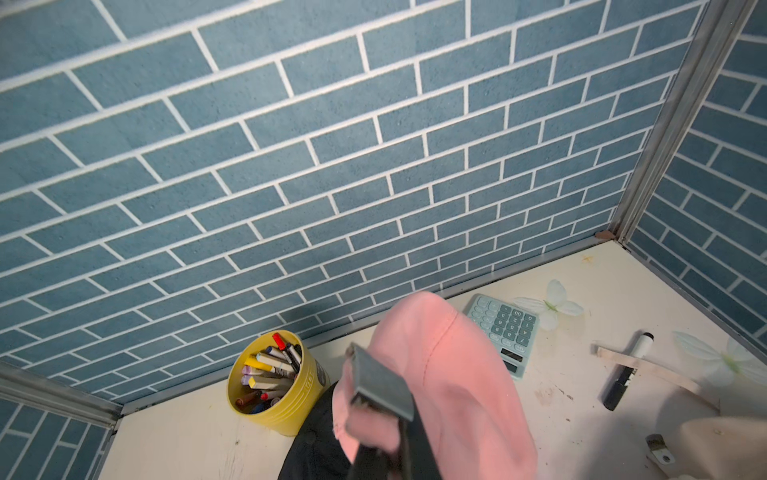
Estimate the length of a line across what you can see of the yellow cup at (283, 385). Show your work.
Actual span ≈ 13.6 cm
Opposite edges: (239, 356), (313, 405)
Apparent span = √((313 - 239)² + (405 - 356)²) = 89 px
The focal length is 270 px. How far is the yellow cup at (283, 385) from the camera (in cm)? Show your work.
Depth = focal length × actual span / apparent span = 270 × 13.6 / 89 = 41.3 cm
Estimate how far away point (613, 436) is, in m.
0.39
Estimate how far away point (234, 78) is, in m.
0.30
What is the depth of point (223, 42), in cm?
27.8
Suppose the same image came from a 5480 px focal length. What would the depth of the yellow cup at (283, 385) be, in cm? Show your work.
Depth = focal length × actual span / apparent span = 5480 × 13.6 / 89 = 837.4 cm
